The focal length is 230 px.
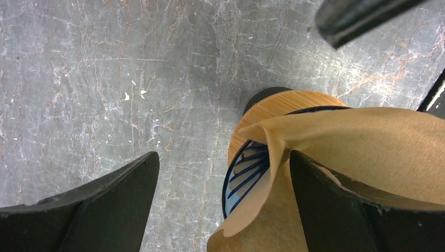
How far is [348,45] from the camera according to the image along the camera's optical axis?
270mm

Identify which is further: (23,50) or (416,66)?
(23,50)

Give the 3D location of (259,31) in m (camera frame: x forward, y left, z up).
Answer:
(0.276, -0.041, 0.117)

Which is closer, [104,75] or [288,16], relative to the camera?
[288,16]

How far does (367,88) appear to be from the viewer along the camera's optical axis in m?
0.279

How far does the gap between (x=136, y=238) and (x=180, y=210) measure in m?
0.245

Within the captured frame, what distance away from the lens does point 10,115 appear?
337 mm

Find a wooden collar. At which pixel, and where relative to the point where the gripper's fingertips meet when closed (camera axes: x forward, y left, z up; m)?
(272, 108), offset (0.021, -0.037, 0.032)

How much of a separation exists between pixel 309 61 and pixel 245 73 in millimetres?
79

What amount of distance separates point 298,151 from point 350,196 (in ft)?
0.200

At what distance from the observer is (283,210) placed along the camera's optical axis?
141mm

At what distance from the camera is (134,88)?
1.012ft

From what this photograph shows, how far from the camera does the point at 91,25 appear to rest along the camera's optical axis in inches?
11.64

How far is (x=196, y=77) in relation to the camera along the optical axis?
297 millimetres

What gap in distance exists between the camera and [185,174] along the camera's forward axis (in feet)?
1.080

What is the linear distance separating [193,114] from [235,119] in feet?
0.188

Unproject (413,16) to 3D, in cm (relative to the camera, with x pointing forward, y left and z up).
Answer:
(25.6, -21.4, 12.6)

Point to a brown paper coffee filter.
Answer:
[367,147]

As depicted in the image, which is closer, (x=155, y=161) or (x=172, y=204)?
(x=155, y=161)
